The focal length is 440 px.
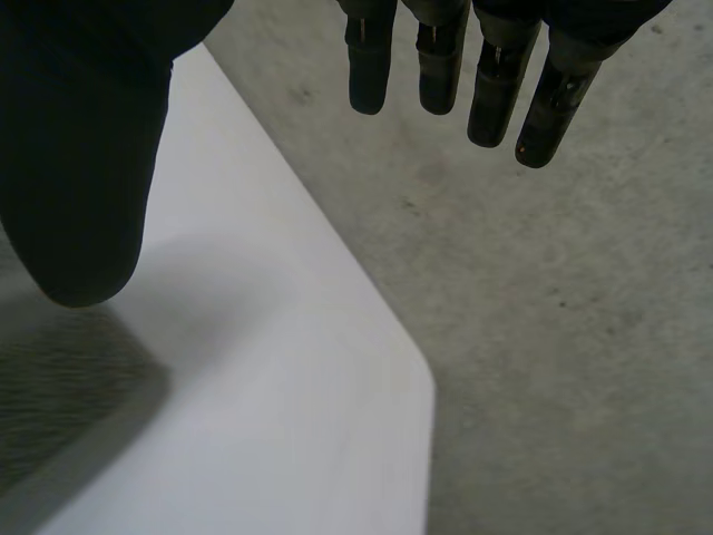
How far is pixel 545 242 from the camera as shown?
579 millimetres

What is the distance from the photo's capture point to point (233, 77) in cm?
59.7

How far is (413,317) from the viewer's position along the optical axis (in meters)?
0.65

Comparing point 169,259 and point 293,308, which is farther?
point 293,308

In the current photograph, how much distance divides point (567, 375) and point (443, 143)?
0.38 metres

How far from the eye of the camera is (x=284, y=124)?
60.3 cm

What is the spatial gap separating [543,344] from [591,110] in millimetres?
317

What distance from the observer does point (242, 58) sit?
586mm

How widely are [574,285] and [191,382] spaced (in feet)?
1.68

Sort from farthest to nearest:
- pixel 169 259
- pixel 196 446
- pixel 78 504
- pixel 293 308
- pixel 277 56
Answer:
1. pixel 277 56
2. pixel 293 308
3. pixel 169 259
4. pixel 196 446
5. pixel 78 504

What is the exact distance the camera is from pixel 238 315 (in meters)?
0.35

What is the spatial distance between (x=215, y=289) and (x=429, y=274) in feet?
1.17

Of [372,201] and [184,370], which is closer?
[184,370]

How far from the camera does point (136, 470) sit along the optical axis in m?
0.22

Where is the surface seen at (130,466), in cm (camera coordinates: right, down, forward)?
(-11.1, 10.2, 21.9)

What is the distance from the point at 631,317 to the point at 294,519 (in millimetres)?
519

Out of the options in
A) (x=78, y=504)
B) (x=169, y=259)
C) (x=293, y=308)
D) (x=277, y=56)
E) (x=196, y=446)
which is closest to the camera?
(x=78, y=504)

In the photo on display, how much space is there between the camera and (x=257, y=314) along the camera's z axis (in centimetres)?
37.1

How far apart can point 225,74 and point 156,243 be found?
372 millimetres

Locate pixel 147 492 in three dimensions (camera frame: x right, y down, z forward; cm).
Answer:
(-10.2, 11.3, 21.6)

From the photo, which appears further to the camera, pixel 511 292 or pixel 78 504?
pixel 511 292

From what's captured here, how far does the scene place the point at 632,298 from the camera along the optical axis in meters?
0.58

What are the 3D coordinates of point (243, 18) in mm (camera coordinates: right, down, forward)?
(-143, -321, 570)
